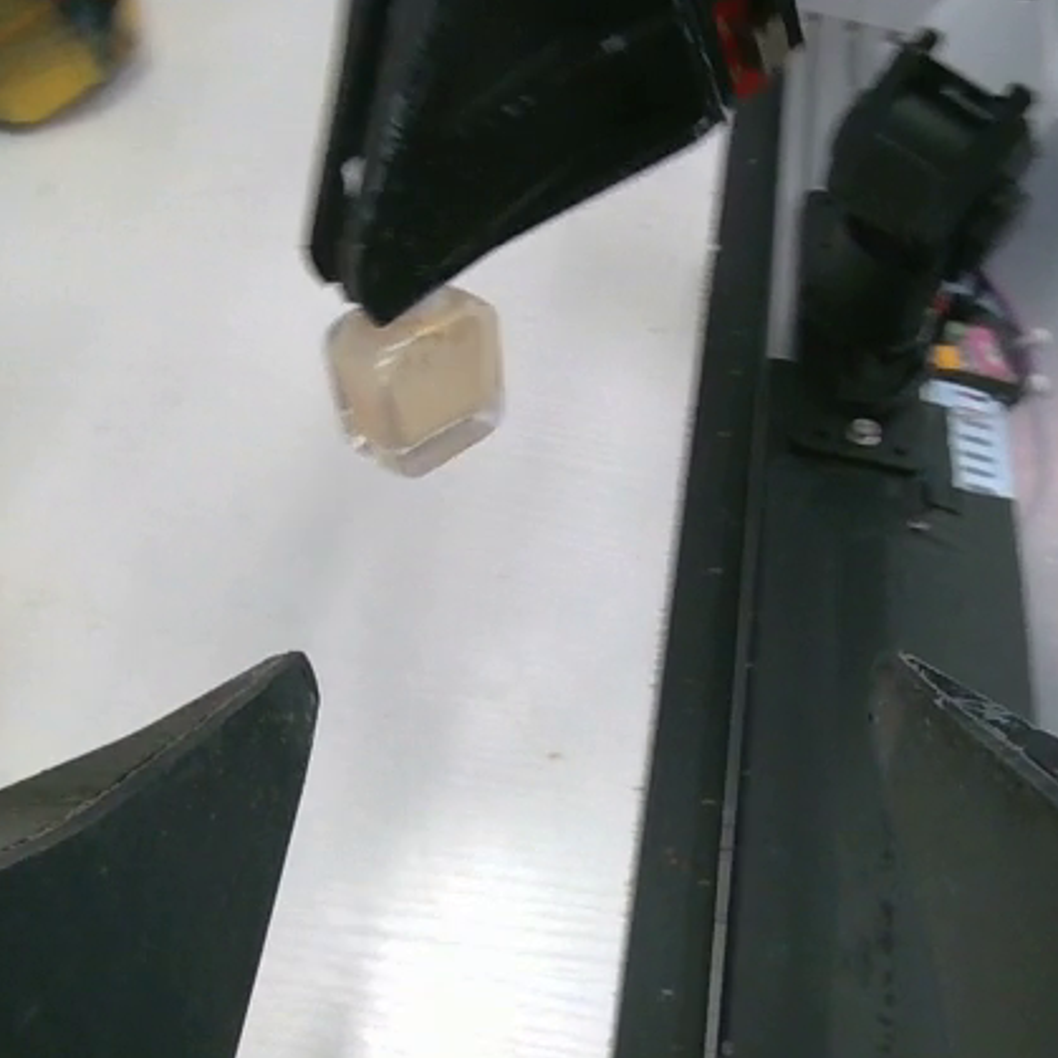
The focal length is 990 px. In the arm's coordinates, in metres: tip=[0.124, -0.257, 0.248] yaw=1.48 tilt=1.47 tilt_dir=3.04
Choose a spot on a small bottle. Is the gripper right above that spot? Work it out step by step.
Small bottle: at (420, 385)
Going straight down, the gripper lands at: (484, 978)
Error right in the image ≈ -0.033 m
Error up in the image ≈ 0.073 m
Image right, in the arm's axes = (cos(yaw), sin(yaw)) = (cos(1.48), sin(1.48)) = (0.091, 0.996)
Image up, in the arm's axes = (-sin(yaw), cos(yaw)) = (-0.996, 0.091)
Move = error right * image right + error up * image up = -0.033 * (0.091, 0.996) + 0.073 * (-0.996, 0.091) = (-0.076, -0.026) m
New position = tip + move = (0.124, -0.257) + (-0.076, -0.026) = (0.048, -0.283) m
Length of the move = sqrt((-0.076)^2 + (-0.026)^2) = 0.080 m
Lined up (within 0.02 m)? 0.080 >= 0.02, so no
